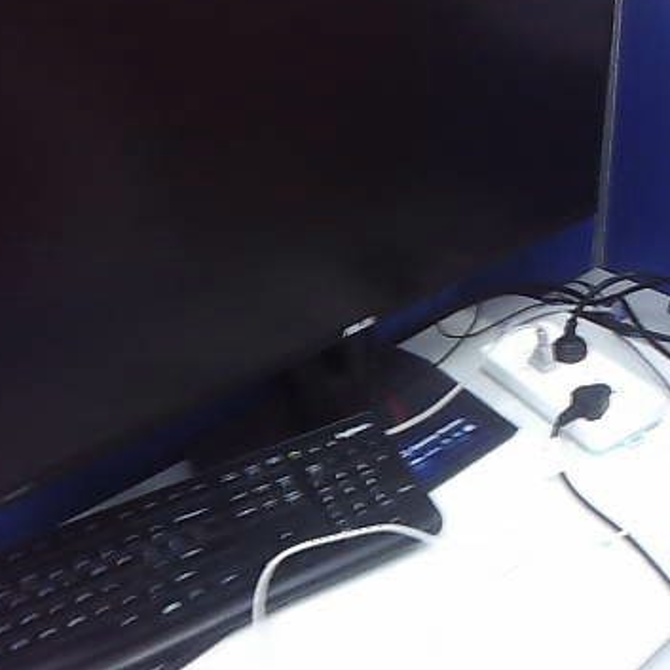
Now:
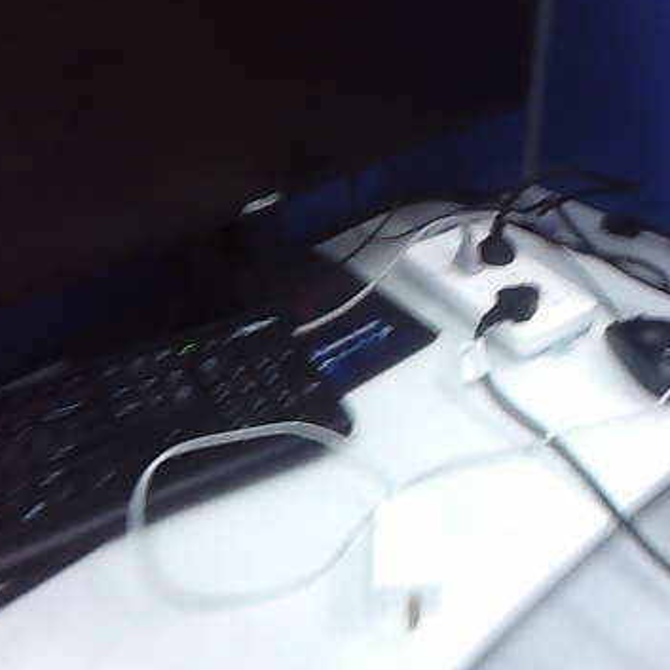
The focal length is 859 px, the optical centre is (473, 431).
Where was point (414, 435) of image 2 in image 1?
[499, 530]
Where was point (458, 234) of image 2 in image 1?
[534, 334]
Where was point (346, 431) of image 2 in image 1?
[437, 529]
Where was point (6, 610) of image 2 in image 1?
out of view
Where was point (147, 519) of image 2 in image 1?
[268, 611]
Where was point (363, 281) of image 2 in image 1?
[448, 385]
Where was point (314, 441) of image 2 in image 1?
[409, 537]
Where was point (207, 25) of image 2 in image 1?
[319, 191]
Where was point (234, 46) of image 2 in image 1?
[340, 204]
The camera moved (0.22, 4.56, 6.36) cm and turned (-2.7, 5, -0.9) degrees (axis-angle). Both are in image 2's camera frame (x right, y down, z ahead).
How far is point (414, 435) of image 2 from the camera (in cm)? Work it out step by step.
Match in image 1: (499, 530)
Lens distortion: small
Corrected for the turn = (499, 530) rotated by (2.7, -5, 0.9) degrees = (423, 489)
Shift in y = 489 - 435 = 54 px
Pixels from centre = 489 - 431 = 58 px
Depth = (focal length × move down - pixels from centre × move ahead) / shift = (859 × 4.56 - 58 × 6.36) / 54 = (3917.04 - 368.88) / 54 = 3548.16 / 54 = 65.7 cm
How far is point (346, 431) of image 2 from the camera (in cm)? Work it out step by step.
Match in image 1: (437, 529)
Lens distortion: small
Corrected for the turn = (437, 529) rotated by (2.7, -5, 0.9) degrees = (361, 488)
Shift in y = 488 - 431 = 57 px
Pixels from centre = 488 - 431 = 57 px
Depth = (focal length × move down - pixels from centre × move ahead) / shift = (859 × 4.56 - 57 × 6.36) / 57 = (3917.04 - 362.52) / 57 = 3554.52 / 57 = 62.4 cm
